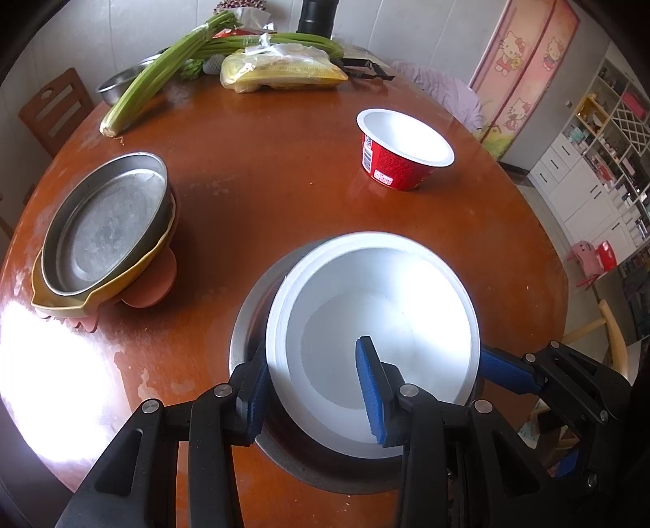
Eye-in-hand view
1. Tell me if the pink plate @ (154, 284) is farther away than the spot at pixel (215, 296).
No.
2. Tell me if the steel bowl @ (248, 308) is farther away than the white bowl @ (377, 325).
No.
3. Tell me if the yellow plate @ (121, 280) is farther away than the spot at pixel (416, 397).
Yes.
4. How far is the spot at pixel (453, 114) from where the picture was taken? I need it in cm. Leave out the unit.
97.7
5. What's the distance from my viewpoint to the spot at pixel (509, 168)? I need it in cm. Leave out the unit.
191.8
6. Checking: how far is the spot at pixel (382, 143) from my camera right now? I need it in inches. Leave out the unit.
7.7
